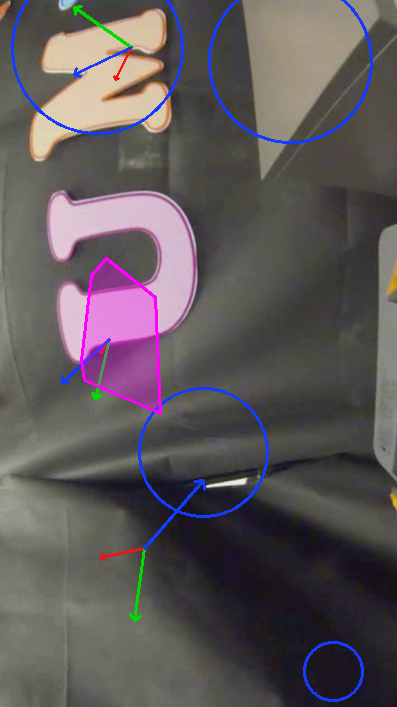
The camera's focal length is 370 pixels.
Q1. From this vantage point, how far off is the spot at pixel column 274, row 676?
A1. 23.4 centimetres.

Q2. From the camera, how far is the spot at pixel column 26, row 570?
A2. 33.5 centimetres.

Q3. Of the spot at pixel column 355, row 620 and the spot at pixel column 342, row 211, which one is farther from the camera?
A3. The spot at pixel column 342, row 211.

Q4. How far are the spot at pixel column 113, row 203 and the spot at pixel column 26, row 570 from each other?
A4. 42.5 centimetres.

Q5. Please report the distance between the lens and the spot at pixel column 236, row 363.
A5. 38.8 centimetres.

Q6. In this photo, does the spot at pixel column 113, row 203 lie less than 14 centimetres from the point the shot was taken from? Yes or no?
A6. No.

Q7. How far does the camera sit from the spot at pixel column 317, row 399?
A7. 38.8 centimetres.

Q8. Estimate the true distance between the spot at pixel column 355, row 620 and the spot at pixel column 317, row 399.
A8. 25.4 centimetres.

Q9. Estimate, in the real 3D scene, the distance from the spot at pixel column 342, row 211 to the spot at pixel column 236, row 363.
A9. 21.9 centimetres.

